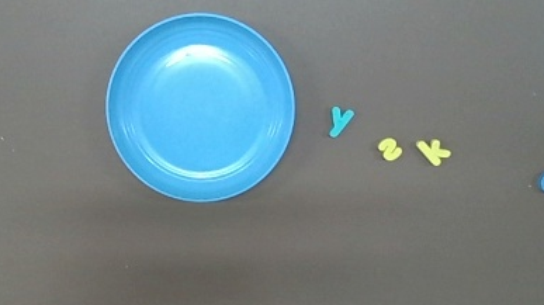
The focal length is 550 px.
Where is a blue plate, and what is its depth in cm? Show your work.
Position in the image: (198, 93)
Edges: (133, 40), (266, 173)
Size in pixels = √((266 - 133)² + (173 - 40)²) = 188 px
Real size ≈ 19.7 cm
Depth = focal length × real size / size in pixels = 550 × 19.7 / 188 = 57.6 cm
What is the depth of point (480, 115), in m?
0.582
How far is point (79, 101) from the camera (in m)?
0.599
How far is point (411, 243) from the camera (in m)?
0.609
